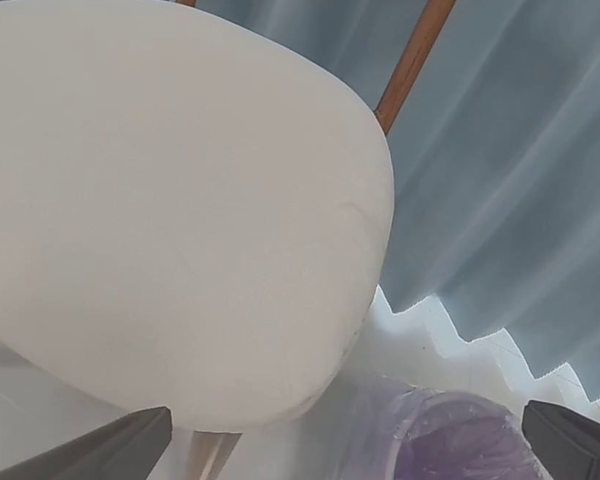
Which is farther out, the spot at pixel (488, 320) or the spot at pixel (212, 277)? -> the spot at pixel (488, 320)
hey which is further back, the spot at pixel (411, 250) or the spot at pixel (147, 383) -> the spot at pixel (411, 250)
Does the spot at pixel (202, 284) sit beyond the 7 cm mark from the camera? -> yes
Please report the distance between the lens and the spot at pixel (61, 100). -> 19.8 cm
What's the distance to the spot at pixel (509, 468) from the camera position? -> 38.1 cm
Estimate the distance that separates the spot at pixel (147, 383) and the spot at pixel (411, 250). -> 61.2 cm
